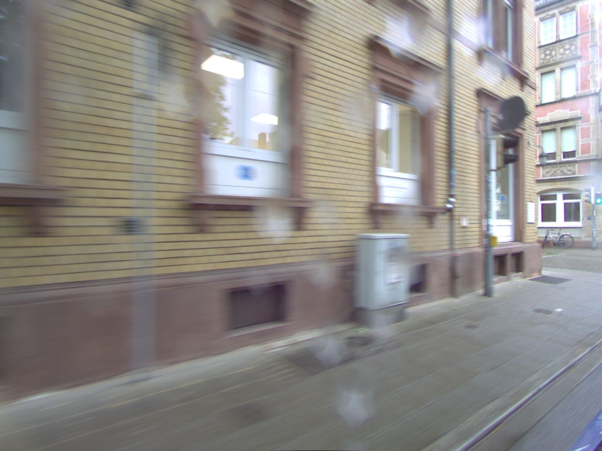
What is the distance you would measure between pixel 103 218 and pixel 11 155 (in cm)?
84

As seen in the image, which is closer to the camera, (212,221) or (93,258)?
(93,258)

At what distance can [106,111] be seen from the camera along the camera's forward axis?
3.40 meters

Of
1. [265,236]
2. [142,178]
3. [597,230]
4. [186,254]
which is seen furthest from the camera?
[597,230]

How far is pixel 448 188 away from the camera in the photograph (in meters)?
6.90

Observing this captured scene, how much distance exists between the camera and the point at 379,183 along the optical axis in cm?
603

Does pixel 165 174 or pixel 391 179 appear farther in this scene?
pixel 391 179

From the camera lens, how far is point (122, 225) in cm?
348

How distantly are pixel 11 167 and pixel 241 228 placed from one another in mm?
2075

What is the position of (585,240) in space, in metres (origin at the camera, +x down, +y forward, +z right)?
(0.80, 19.55, 15.37)

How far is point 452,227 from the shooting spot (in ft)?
22.9

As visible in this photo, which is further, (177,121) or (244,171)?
(244,171)

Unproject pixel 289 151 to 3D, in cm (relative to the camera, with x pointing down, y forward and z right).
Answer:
(-92, 479, -15)

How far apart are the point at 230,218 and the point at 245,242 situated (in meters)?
0.31

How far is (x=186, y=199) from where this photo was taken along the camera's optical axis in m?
3.85

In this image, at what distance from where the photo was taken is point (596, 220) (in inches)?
754

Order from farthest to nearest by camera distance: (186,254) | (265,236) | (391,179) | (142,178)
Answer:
(391,179) > (265,236) > (186,254) > (142,178)

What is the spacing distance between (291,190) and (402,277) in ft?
9.44

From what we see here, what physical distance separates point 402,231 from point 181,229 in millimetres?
3595

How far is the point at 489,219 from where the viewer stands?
27.2ft

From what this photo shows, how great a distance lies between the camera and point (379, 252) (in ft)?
16.3

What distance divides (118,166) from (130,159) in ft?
0.39

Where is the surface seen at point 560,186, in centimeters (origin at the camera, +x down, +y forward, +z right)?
(-211, 2045, 1462)
